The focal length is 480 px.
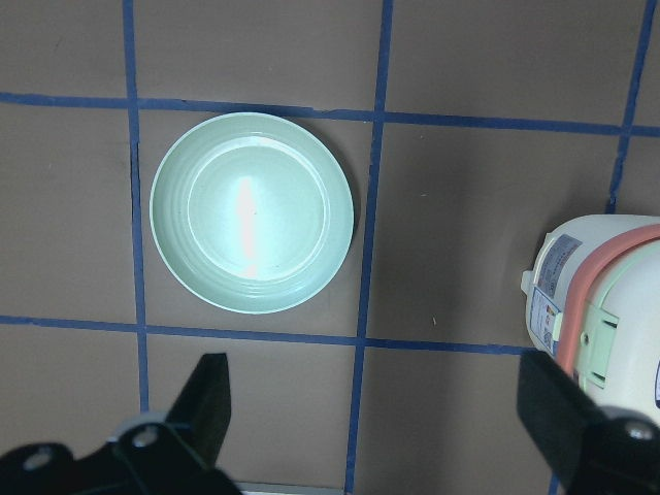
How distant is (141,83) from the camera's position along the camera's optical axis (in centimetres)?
47.4

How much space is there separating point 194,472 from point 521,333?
477 mm

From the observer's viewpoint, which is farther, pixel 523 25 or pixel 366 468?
pixel 366 468

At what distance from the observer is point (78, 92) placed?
0.48m

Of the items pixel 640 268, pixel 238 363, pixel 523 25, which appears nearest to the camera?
pixel 640 268

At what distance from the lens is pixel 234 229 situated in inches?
19.44

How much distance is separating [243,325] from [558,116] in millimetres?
385

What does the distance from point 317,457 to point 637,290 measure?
377mm

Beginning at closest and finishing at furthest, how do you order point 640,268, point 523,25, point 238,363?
point 640,268 → point 523,25 → point 238,363

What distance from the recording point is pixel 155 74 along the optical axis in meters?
0.47

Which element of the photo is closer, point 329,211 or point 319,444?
point 329,211

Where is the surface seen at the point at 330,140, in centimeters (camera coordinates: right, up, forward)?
(-0.2, 10.9, 47.9)

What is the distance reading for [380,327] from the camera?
512 mm

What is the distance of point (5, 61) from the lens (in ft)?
1.55

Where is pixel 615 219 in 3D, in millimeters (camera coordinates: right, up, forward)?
(257, 28, 434)

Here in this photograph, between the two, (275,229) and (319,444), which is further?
(319,444)

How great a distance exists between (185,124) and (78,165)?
11.9cm

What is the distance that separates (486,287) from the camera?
50.1cm

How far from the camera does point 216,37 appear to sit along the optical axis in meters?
0.46

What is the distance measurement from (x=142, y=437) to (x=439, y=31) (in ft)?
1.50

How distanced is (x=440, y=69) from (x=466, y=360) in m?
0.30

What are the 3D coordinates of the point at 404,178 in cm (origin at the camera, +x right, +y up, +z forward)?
(7.3, 7.1, 48.4)

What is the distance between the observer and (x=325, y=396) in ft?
1.73
